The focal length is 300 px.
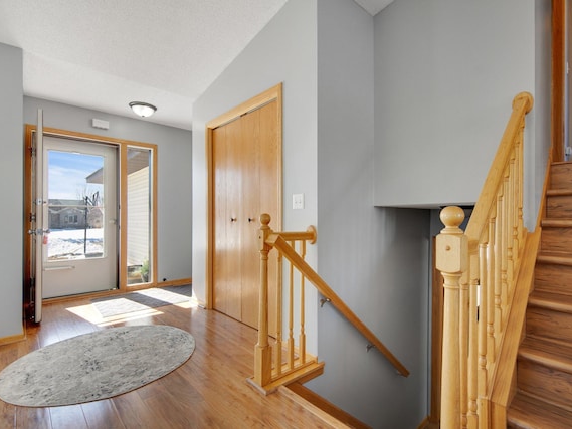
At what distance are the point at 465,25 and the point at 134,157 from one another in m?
4.25

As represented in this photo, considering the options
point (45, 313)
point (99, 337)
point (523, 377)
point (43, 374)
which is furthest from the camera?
point (45, 313)

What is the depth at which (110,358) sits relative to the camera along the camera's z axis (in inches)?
87.2

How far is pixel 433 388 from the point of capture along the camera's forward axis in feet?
11.2

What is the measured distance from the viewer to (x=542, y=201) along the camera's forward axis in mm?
1896

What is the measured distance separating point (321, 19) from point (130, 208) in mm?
3637

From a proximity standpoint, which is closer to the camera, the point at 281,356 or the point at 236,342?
the point at 281,356

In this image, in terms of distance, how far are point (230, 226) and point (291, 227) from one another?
95cm

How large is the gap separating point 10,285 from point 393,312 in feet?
11.3

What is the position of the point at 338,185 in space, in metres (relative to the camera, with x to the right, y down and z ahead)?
(0.40, -0.22, 2.31)

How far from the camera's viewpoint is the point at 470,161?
2145 mm

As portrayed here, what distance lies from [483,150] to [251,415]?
87.6 inches

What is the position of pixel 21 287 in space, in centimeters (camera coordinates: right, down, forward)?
(-234, 65, 264)

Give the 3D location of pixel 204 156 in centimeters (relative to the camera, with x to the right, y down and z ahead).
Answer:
(-93, -66, 340)

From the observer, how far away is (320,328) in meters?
2.15

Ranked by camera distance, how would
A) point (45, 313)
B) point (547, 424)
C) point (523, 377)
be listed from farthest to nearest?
point (45, 313), point (523, 377), point (547, 424)

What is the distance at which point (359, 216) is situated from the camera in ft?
8.24

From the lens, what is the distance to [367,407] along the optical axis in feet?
8.51

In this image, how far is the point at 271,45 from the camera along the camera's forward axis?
2553mm

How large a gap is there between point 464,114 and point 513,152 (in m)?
0.72

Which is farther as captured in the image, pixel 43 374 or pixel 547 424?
pixel 43 374

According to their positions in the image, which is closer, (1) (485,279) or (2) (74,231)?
(1) (485,279)

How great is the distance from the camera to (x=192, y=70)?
3131 millimetres
